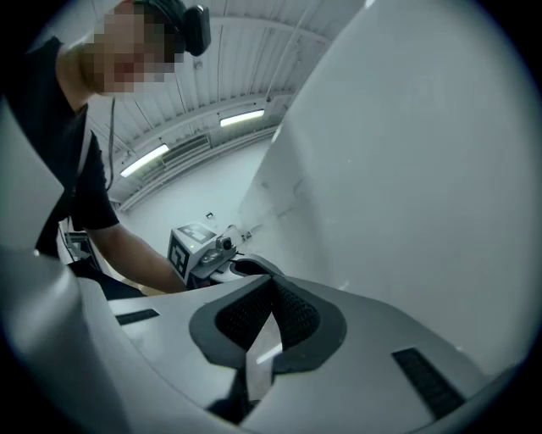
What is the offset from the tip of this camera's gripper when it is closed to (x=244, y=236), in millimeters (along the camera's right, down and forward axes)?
(-736, 545, 3285)

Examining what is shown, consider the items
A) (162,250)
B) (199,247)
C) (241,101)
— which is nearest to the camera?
(199,247)

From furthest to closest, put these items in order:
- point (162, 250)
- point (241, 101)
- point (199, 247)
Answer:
1. point (162, 250)
2. point (241, 101)
3. point (199, 247)

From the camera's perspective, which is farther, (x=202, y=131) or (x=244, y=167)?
(x=244, y=167)

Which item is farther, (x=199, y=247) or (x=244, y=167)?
(x=244, y=167)

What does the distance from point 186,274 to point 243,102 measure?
341.8 centimetres

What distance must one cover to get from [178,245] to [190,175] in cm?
426.1

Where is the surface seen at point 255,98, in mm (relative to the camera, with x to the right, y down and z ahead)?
(-384, -2690, 2383)

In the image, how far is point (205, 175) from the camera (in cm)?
361.3

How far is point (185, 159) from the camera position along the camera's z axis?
2918 millimetres

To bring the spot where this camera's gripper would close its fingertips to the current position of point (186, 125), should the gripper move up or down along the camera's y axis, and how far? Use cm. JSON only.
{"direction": "up", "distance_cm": 203.3}

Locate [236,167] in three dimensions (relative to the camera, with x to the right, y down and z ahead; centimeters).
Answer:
(-113.1, -150.2, 391.8)

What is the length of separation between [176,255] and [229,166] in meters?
4.199

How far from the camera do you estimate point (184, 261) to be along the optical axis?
0.478ft

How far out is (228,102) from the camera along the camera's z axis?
85.75 inches

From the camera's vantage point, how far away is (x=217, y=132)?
3112mm

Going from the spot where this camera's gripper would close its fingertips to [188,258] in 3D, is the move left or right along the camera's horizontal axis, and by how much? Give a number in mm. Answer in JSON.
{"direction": "left", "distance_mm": 100}

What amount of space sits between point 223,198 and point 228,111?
2399mm

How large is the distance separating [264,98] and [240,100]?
1.975ft

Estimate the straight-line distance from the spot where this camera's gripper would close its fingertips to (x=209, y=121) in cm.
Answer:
368.3

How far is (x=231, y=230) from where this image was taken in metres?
3.288

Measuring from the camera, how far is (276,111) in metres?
3.447

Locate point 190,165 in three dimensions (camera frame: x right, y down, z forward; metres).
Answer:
(-2.312, -1.367, 3.147)

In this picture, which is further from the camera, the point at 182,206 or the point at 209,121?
the point at 182,206

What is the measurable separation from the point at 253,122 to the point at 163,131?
2.662 meters

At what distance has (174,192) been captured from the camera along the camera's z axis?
10.822 feet

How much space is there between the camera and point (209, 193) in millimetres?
3628
